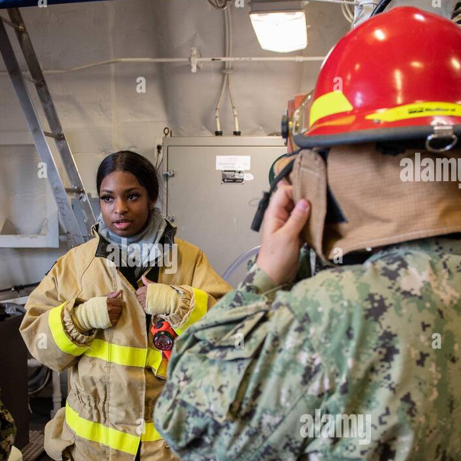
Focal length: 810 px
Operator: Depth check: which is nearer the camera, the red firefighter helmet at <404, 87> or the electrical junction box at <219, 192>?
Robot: The red firefighter helmet.
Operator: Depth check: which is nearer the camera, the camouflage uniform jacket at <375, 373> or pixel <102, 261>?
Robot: The camouflage uniform jacket at <375, 373>.
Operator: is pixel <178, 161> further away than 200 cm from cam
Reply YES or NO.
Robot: YES.
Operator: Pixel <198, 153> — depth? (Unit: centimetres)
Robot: 345.2 cm.
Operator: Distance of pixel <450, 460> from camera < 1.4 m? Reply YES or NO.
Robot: YES.
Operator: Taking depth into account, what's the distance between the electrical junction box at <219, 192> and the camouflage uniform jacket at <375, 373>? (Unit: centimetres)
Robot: 249.0 cm.
